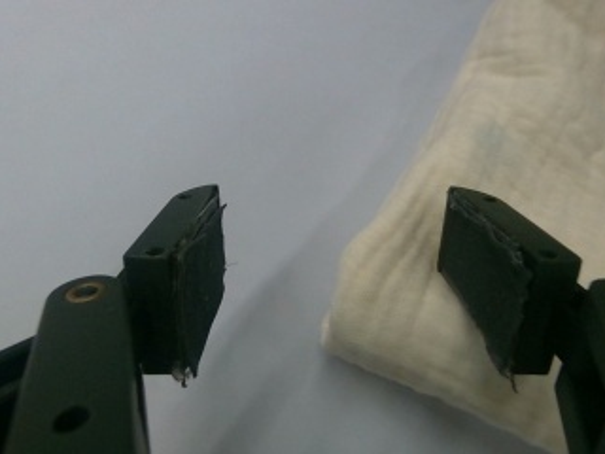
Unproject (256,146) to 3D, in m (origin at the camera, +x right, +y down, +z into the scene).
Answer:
(-0.018, -0.031, 0.156)

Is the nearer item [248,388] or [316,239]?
[248,388]

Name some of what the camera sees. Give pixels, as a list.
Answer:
- cloth [549,190]

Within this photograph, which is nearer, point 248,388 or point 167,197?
point 248,388

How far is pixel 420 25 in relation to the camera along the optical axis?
191 mm

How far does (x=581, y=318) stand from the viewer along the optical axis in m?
0.066

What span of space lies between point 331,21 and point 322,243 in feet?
0.395

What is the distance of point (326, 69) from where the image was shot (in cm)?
17.7

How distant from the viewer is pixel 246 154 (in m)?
0.155

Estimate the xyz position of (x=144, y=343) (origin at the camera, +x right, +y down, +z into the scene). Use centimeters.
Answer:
(-2.9, 2.2, 7.6)

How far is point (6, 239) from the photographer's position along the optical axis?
0.142 m

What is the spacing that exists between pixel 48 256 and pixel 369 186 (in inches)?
4.42

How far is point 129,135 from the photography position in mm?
164

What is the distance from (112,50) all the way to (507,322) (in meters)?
0.200

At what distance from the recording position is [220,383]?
0.115 metres

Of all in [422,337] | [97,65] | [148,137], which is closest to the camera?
[422,337]

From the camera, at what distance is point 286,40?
18.9 centimetres

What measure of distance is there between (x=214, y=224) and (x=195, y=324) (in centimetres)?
2.5
